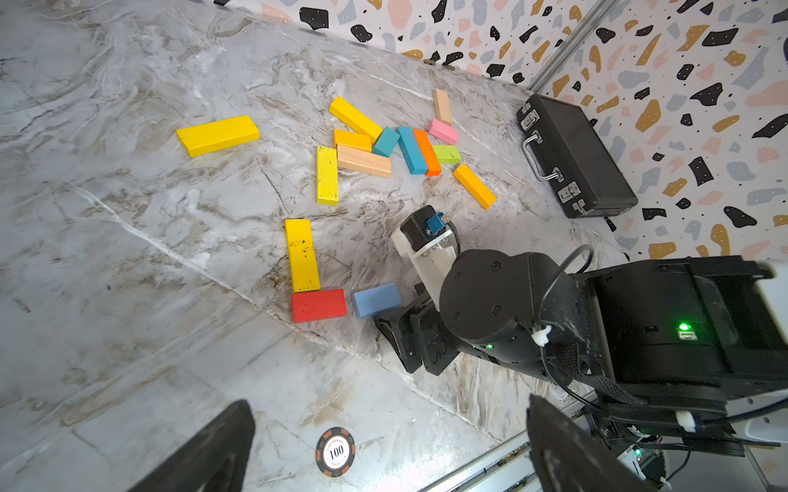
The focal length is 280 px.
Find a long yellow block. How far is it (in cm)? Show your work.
Pixel: (351, 117)
Edge pixels: (332, 102), (378, 137)
Apparent span = sqrt((378 - 332)**2 + (137 - 102)**2) = 58 px
Actual span ~ 9.2 cm
Distance from the camera = focal length * actual span / apparent span = 280 * 9.2 / 58 = 44.4 cm
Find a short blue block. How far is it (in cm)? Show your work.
Pixel: (379, 299)
Edge pixels: (353, 307), (399, 294)
Apparent span = sqrt((399 - 353)**2 + (307 - 294)**2) = 48 px
Actual span ~ 6.3 cm
Distance from the camera = focal length * actual span / apparent span = 280 * 6.3 / 48 = 36.8 cm
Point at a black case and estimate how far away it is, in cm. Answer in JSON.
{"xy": [589, 185], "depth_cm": 57.9}
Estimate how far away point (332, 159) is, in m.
0.407
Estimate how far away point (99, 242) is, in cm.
27.2
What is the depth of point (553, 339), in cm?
15.0
